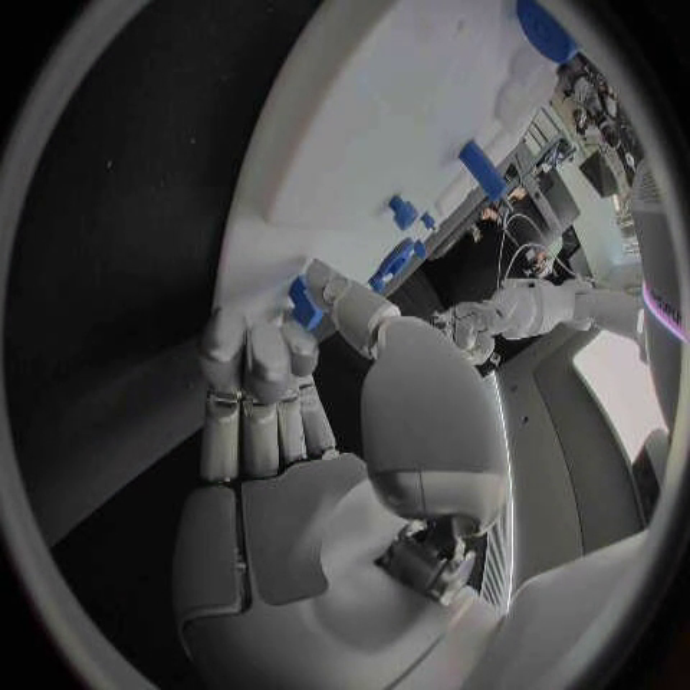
Looking through the camera, the surface at (190, 292) is about 0.072 m away.
Taking depth into account, the surface at (201, 263) and the surface at (360, 204) are 0.073 m apart.
The real-world distance between the surface at (331, 157) and the surface at (377, 273) is approximately 0.229 m.
The surface at (360, 204) has a depth from the camera of 0.080 m.
